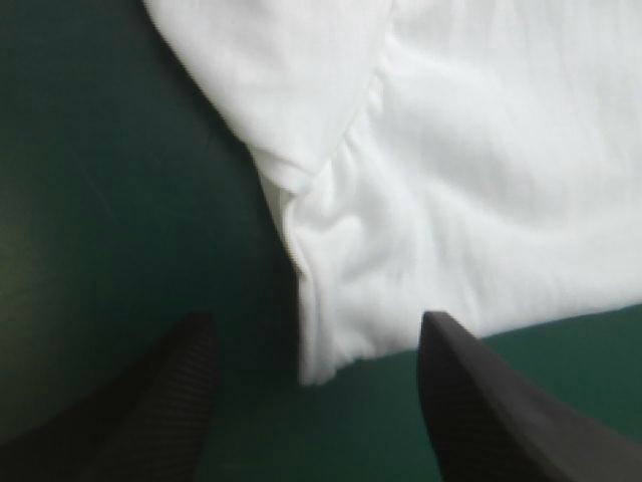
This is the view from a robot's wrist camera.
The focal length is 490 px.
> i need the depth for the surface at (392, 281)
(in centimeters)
I'd say 13.6 centimeters.
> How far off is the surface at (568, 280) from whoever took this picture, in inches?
Around 6.0 inches.
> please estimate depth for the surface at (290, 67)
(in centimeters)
Maybe 11.5 centimeters.
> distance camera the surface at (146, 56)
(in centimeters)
The surface at (146, 56) sits about 13.3 centimeters away.
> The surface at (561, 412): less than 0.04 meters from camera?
Nope
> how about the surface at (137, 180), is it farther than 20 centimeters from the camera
Nope
